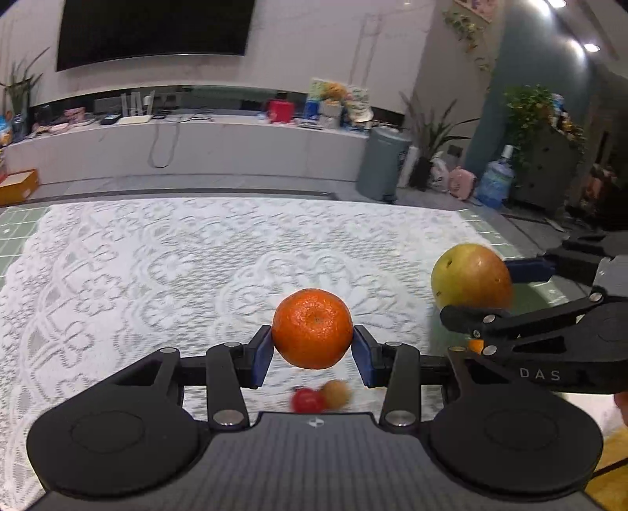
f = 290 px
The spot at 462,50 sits 1.610 m from the camera.
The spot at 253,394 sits 0.230 m from the camera.
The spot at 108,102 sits 1.259 m from the camera.
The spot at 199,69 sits 1.348 m from the camera.
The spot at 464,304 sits 0.168 m from the camera.
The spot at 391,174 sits 1.614 m from the camera.
